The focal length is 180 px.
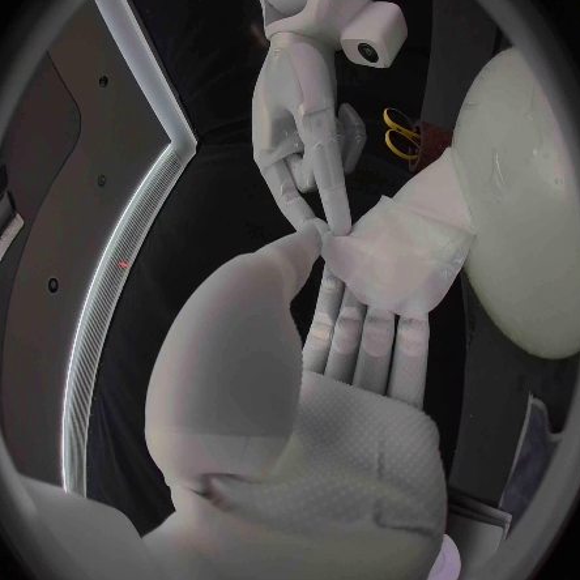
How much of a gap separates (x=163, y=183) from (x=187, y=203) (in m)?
0.360

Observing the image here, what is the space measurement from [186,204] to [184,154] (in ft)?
1.651

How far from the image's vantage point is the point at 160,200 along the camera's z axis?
1.090 metres

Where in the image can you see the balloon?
(532, 210)

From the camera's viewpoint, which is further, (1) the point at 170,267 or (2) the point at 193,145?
(2) the point at 193,145

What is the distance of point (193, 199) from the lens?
1.012 meters

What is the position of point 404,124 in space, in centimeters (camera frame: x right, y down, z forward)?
(22.9, -26.1, 25.2)

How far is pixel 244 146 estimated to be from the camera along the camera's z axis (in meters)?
1.054

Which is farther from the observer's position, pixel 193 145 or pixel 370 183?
pixel 193 145

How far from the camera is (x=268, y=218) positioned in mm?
801

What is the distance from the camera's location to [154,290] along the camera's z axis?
33.53 inches

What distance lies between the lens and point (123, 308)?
2.891ft

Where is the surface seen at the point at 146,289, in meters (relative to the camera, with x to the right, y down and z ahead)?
(-0.870, -0.004, 0.874)

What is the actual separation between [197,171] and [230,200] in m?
0.518

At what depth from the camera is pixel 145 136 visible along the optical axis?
32.87 inches

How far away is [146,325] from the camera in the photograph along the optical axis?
0.792 m

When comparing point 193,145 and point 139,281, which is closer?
point 139,281

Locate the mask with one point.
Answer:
[406, 243]

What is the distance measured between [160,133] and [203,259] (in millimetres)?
992
